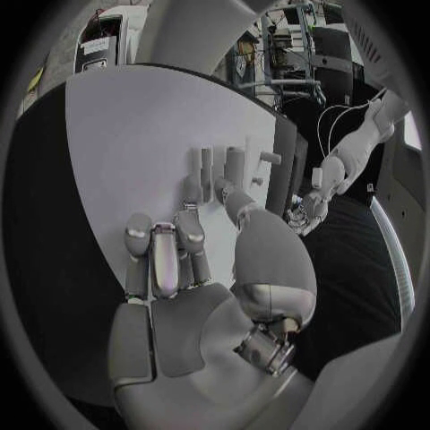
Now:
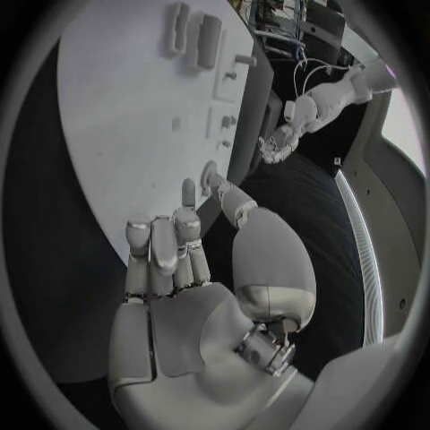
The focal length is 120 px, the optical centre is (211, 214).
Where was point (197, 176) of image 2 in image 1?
[230, 270]
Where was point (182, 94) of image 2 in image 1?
[214, 225]
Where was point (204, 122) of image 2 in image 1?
[235, 230]
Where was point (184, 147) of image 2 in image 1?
[219, 259]
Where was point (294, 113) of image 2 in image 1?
[321, 180]
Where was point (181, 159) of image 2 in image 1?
[216, 268]
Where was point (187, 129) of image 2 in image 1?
[221, 246]
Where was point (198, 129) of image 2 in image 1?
[230, 239]
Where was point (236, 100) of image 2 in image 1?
[265, 188]
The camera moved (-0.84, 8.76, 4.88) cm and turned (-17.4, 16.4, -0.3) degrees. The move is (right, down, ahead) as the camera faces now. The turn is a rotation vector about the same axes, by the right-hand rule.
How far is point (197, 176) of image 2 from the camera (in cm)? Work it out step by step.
In image 1: (230, 270)
Lens distortion: too large to triangulate
Estimated depth ≈ 26.2 cm
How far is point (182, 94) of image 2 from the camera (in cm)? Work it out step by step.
In image 1: (214, 225)
Lens distortion: too large to triangulate
Estimated depth ≈ 12.9 cm
